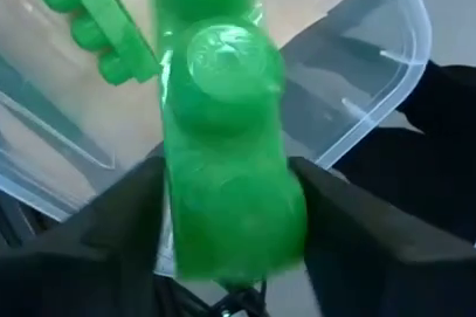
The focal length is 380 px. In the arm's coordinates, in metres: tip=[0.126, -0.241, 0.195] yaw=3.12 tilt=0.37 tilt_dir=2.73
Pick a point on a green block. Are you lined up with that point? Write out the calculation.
Green block: at (221, 130)
Where the gripper would land: (229, 175)
Gap right in the image ≈ -0.010 m
Gap up in the image ≈ 0.025 m
Image right, in the arm's axes = (cos(yaw), sin(yaw)) = (cos(3.12), sin(3.12)) = (-1.000, 0.022)
Image up, in the arm's axes = (-sin(yaw), cos(yaw)) = (-0.022, -1.000)
Move = gap right × image right + gap up × image up = -0.010 × (-1.000, 0.022) + 0.025 × (-0.022, -1.000) = (0.009, -0.025) m
Target = tip + move = (0.126, -0.241) + (0.009, -0.025) = (0.135, -0.266) m
Length of the move = √(0.009² + (-0.025)²) = 0.027 m
Lined up (within 0.02 m)? 0.027 ≥ 0.02, so no
